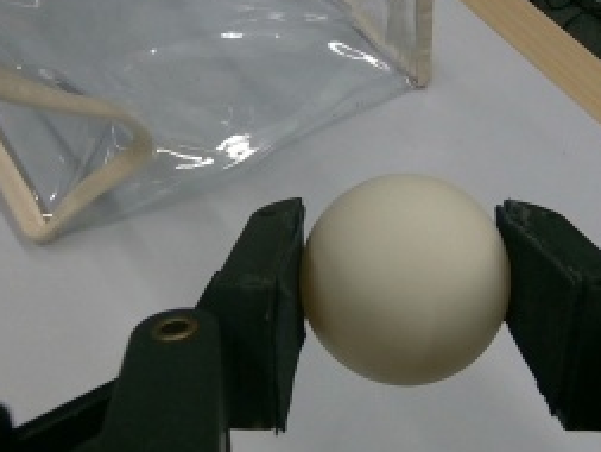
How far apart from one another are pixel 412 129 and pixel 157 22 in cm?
17.5

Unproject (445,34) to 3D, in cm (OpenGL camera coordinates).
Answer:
(10.7, 14.1, -36.7)

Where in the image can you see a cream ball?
(405, 281)

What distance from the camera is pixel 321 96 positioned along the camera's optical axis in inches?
12.54

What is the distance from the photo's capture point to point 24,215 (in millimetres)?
247

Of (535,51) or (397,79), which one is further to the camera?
(535,51)

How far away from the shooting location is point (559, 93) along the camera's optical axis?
34.8 centimetres

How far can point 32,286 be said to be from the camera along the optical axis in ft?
0.780

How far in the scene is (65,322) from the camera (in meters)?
0.231

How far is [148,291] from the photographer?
24.2cm

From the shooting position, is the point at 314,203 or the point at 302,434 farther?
the point at 314,203

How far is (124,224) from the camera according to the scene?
258 millimetres

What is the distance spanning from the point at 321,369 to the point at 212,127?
14.7 cm

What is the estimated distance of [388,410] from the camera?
22.4 cm

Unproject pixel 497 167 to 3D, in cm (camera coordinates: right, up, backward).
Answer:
(12.1, 3.6, -30.5)

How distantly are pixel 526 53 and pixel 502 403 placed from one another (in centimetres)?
29.4

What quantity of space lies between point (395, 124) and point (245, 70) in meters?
0.098
